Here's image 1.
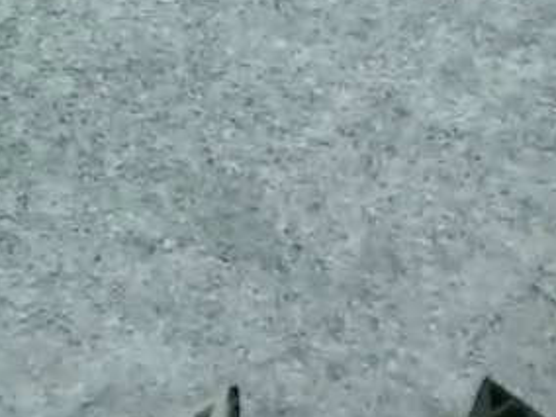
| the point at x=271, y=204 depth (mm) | 208 |
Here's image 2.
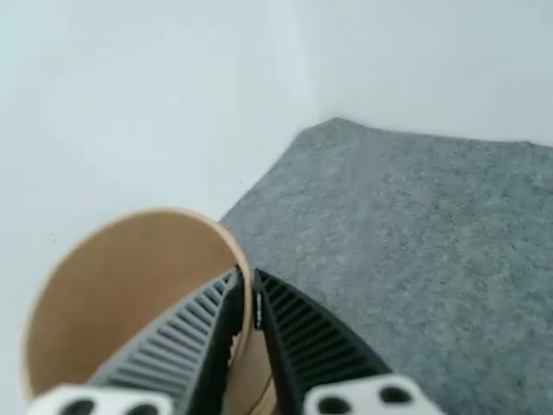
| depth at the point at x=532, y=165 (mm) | 444 |
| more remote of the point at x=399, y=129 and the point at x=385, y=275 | point at x=399, y=129 |
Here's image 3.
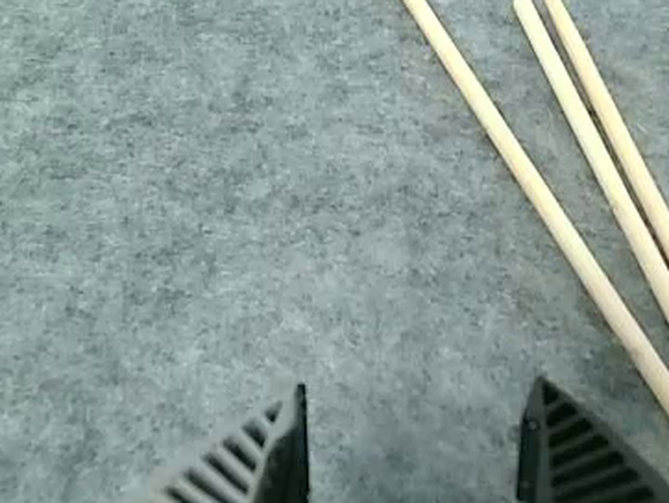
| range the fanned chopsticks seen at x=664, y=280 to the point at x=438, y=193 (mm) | 60 |
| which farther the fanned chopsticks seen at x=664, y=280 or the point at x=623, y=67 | point at x=623, y=67 |
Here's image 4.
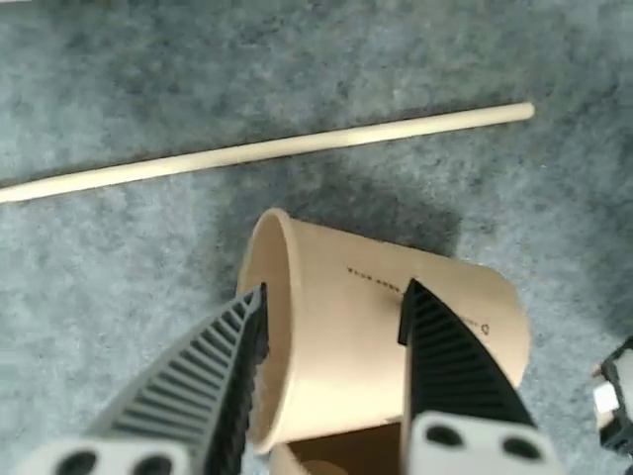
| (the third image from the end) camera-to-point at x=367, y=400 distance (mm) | 71 |
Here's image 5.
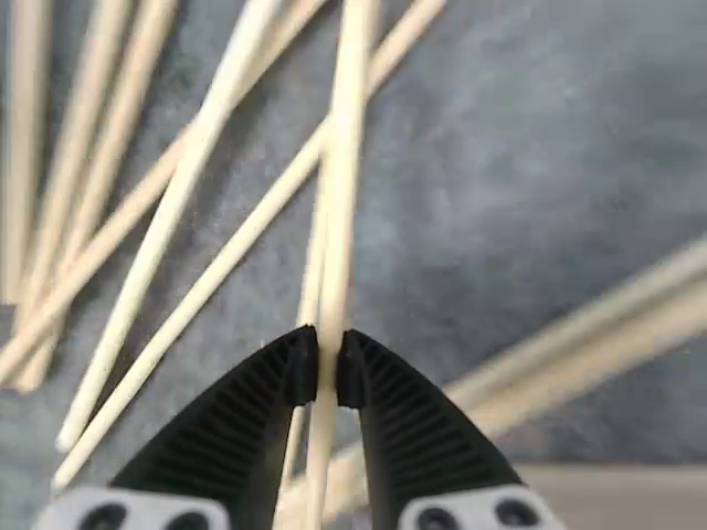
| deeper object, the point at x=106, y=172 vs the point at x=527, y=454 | point at x=527, y=454 |
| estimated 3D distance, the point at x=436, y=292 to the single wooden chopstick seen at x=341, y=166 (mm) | 64 |
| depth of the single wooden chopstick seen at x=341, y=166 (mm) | 118 |
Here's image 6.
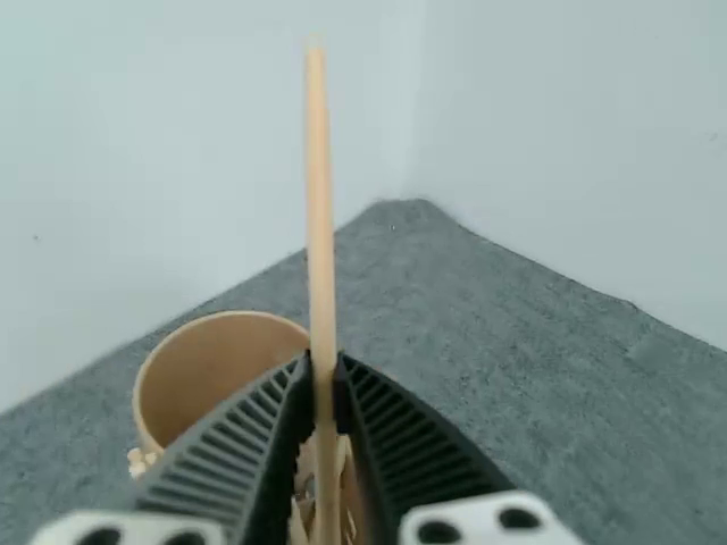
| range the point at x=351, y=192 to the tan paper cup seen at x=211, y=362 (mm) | 394 |
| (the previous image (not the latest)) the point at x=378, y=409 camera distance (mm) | 103 |
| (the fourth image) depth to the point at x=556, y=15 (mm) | 149 |
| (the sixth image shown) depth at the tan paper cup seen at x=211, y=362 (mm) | 231 |
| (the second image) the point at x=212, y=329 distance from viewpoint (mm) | 97 |
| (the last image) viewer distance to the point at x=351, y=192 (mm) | 598 |
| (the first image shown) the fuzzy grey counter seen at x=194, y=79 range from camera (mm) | 228 |
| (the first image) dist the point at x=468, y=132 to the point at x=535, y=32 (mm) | 38 |
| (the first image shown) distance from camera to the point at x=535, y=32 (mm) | 231 |
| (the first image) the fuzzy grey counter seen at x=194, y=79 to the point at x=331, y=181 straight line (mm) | 47 |
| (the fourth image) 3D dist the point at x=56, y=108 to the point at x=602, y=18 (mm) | 186 |
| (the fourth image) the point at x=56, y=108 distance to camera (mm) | 150 |
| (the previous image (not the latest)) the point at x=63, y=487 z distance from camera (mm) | 168 |
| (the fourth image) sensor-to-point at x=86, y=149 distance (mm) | 156 |
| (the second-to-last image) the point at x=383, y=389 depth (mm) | 109 |
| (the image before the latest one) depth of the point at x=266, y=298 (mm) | 159 |
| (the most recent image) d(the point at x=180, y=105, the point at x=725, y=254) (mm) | 466 |
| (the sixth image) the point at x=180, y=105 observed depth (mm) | 388 |
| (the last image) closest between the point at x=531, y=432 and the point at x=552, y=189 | point at x=531, y=432 |
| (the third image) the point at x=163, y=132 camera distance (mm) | 225 |
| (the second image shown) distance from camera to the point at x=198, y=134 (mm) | 476 |
